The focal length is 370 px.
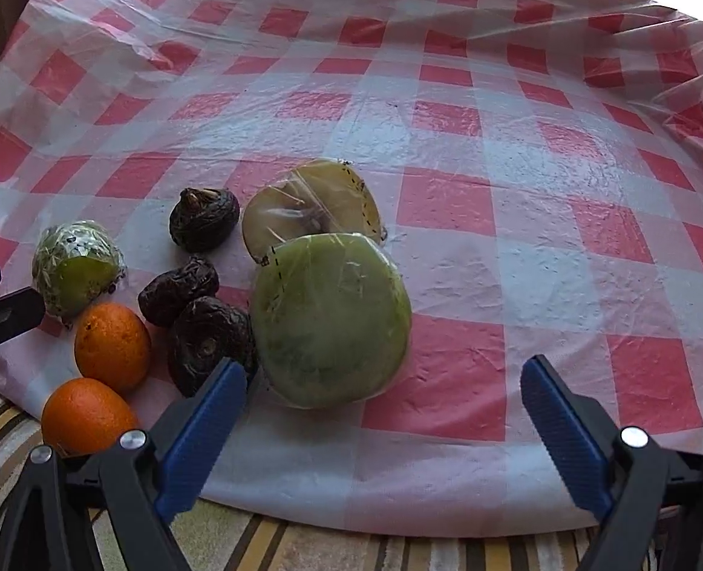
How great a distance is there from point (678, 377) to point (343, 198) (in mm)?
195

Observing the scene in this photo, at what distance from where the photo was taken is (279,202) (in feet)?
0.55

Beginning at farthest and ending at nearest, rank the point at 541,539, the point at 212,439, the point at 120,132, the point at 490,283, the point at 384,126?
the point at 120,132 → the point at 384,126 → the point at 490,283 → the point at 541,539 → the point at 212,439

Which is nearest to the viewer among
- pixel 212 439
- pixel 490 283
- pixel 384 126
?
pixel 212 439

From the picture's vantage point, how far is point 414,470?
0.12 meters

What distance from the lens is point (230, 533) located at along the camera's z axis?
0.11m

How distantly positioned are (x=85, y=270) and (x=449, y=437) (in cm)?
19.2

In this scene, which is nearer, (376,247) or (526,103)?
(376,247)

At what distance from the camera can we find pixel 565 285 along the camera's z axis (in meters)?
0.17

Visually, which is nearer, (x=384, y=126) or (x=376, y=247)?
(x=376, y=247)

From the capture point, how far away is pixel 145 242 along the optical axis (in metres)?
0.20

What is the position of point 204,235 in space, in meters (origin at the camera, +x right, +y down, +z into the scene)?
(-0.077, -0.025, 0.182)

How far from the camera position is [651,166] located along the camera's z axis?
0.822ft

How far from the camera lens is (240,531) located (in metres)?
0.11

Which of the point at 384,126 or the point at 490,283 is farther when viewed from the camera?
the point at 384,126

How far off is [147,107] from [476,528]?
1.441 feet

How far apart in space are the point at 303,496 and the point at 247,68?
42.5cm

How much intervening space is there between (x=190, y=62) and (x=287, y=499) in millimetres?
476

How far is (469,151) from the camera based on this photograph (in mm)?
247

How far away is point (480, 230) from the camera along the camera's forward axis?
0.20m

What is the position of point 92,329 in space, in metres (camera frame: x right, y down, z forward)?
(-0.107, 0.019, 0.125)

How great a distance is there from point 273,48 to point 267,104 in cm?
17.5

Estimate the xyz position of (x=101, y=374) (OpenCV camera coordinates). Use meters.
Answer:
(-0.102, 0.037, 0.124)
